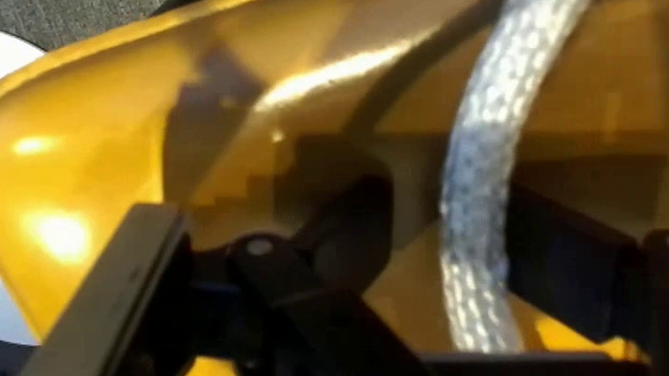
Does the spot at (190, 128) fall at a range of less than 0.3 m from the camera? Return a boolean.
Answer: True
Kindly provide the distance between the spot at (190, 128) and the tan chair seat at (268, 65). [m] Number only.
Answer: 0.024
Looking at this photo, what's the depth of the tan chair seat at (268, 65) (m)? Number only.
Answer: 0.156
What's the distance from my viewpoint to the spot at (193, 210) (m)? Number only.
Answer: 0.169
what depth is the spot at (190, 84) at
[m] Number only.
Answer: 0.160
For this image, determine the depth of the spot at (325, 32). [m] Number only.
Answer: 0.153
